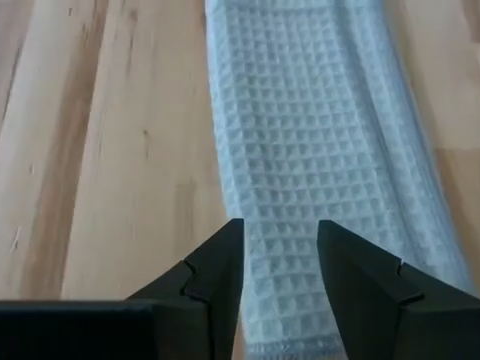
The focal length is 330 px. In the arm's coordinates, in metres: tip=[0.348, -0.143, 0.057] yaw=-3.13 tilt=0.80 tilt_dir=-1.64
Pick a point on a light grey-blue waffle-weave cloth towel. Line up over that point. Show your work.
Light grey-blue waffle-weave cloth towel: at (322, 149)
Spot straight below the gripper: (272, 258)
Gap right in the picture ≈ 0.026 m
Gap up in the picture ≈ 0.053 m
Picture right, in the arm's axes = (cos(yaw), sin(yaw)) = (cos(-3.13), sin(-3.13)) = (-1.000, -0.012)
Picture up, in the arm's axes = (-sin(yaw), cos(yaw)) = (0.012, -1.000)
Move = gap right × picture right + gap up × picture up = 0.026 × (-1.000, -0.012) + 0.053 × (0.012, -1.000) = (-0.025, -0.053) m
Goal = tip + move = (0.348, -0.143) + (-0.025, -0.053) = (0.323, -0.196) m
Distance to move = √((-0.025)² + (-0.053)²) = 0.059 m
Already lined up (within 0.02 m)? 0.059 ≥ 0.02, so no
